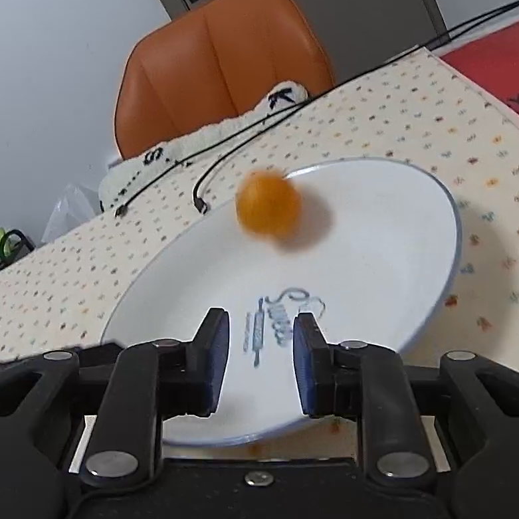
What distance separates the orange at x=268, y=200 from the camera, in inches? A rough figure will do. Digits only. 12
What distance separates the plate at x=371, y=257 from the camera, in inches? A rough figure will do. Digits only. 10
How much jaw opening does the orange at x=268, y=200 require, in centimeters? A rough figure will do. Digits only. 4
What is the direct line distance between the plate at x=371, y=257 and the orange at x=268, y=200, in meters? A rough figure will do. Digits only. 0.07
